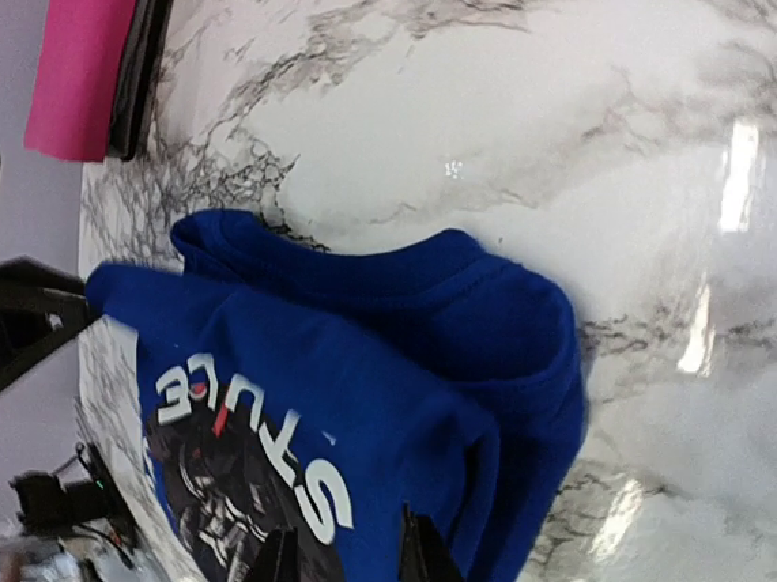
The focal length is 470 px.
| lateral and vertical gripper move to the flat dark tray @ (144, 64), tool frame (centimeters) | left 16.2 and up 13.0 |
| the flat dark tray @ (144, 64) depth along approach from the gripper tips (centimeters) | 35.1 |
